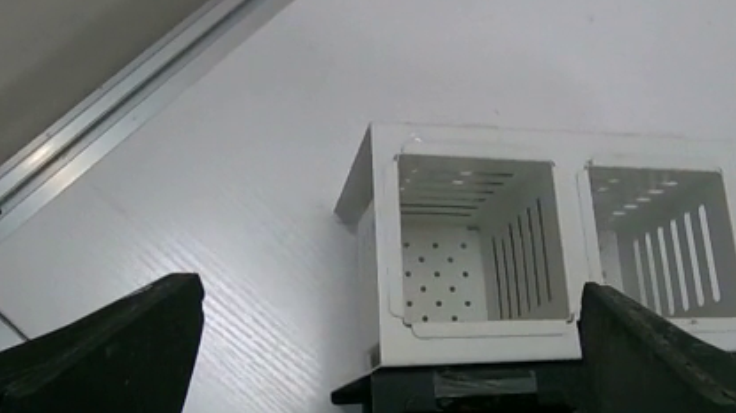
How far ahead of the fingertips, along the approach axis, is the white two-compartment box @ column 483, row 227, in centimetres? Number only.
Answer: 17.4
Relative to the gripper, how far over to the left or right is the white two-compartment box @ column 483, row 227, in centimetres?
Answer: right 4.4
